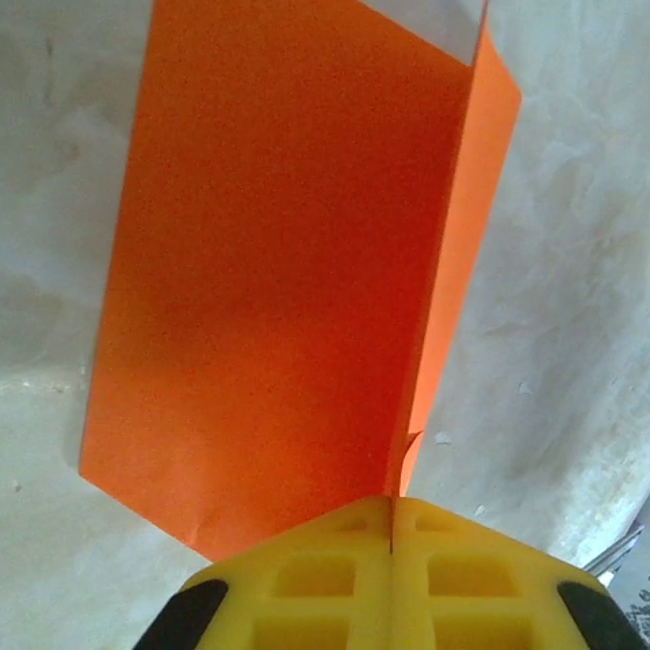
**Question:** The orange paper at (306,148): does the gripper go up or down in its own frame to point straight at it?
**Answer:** Up.

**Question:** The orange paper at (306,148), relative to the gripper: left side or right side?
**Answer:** Left.

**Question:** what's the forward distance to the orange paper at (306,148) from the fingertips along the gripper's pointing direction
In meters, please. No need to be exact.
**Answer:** Approximately 0.04 meters.

